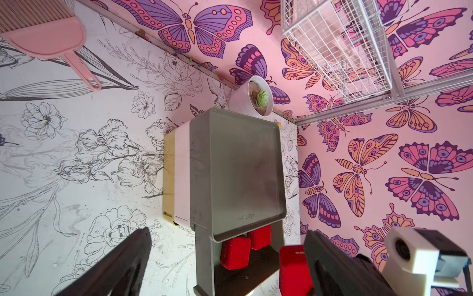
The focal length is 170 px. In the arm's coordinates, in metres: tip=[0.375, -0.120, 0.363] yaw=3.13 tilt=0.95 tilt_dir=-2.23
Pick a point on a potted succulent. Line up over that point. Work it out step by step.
Potted succulent: at (250, 102)
Where the gripper would land: (123, 202)
Error right in the picture ≈ 0.272 m
Error up in the picture ≈ 0.260 m
Picture right, in the arm's axes = (cos(yaw), sin(yaw)) = (cos(3.13), sin(3.13)) = (-1.000, 0.012)
Picture up, in the arm's axes = (-sin(yaw), cos(yaw)) = (-0.012, -1.000)
Move = error right * picture right + error up * picture up = 0.272 * (-1.000, 0.012) + 0.260 * (-0.012, -1.000) = (-0.275, -0.257) m
New position = tip + move = (0.375, -0.120) + (-0.275, -0.257) = (0.100, -0.377) m
Length of the move = sqrt((-0.275)^2 + (-0.257)^2) = 0.376 m
Lined up already (within 0.02 m)? 0.376 >= 0.02, so no
